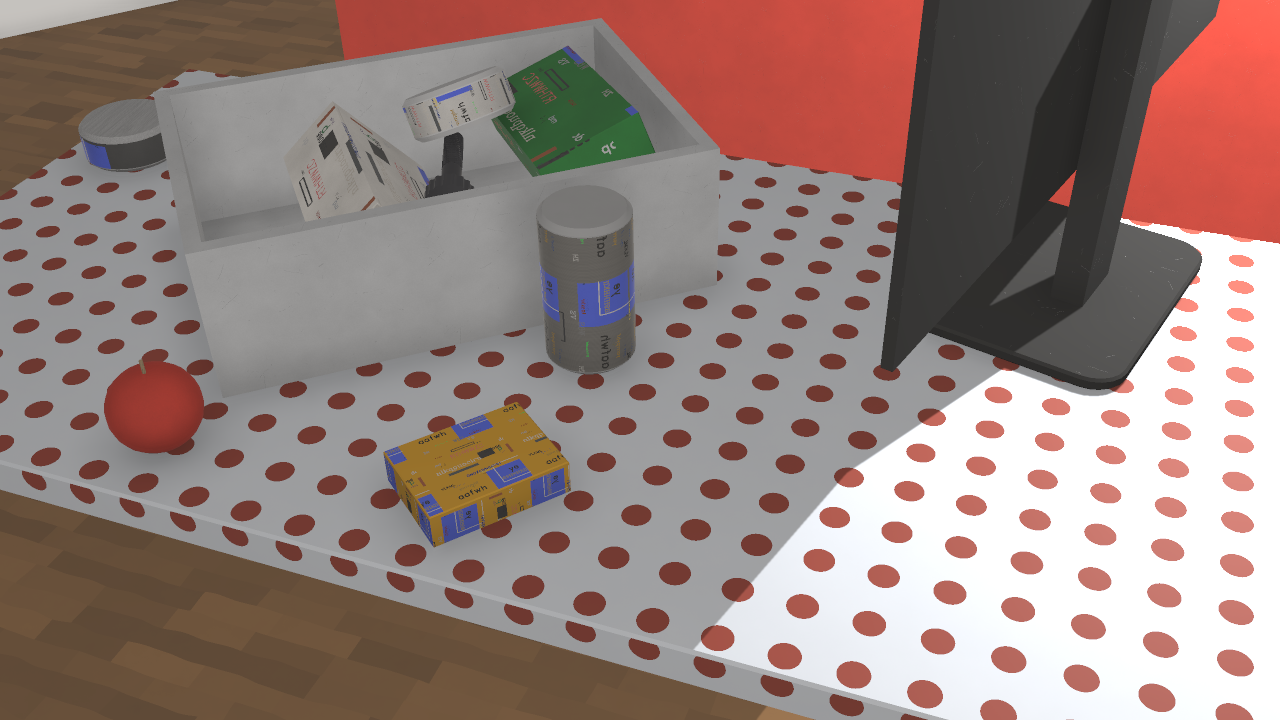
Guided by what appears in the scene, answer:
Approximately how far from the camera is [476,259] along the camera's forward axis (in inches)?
37.16

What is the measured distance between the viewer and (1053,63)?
2.648 feet

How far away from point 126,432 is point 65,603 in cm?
101.7

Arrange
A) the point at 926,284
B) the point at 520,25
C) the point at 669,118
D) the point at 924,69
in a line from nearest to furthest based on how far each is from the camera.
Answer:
the point at 924,69
the point at 926,284
the point at 669,118
the point at 520,25

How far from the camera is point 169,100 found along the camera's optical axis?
1043 millimetres

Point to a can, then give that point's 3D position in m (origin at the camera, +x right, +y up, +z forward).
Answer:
(587, 278), at (-0.036, 0.055, 0.894)

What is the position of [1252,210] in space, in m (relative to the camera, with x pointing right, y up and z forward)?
(0.637, 0.156, 1.374)

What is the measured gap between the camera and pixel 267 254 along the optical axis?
88.2cm

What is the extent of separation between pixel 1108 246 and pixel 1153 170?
0.452 meters

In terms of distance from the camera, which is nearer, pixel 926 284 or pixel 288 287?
pixel 926 284

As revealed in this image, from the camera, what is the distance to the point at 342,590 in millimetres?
1749

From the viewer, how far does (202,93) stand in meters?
1.059

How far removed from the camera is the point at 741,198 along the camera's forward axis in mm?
1144

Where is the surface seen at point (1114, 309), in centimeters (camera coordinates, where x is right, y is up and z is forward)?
(35.4, 3.8, 98.6)

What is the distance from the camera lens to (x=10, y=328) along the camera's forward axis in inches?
39.58

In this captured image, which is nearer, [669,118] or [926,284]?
[926,284]

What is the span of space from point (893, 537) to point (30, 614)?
1.336 metres

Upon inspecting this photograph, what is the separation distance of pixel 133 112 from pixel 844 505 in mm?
776
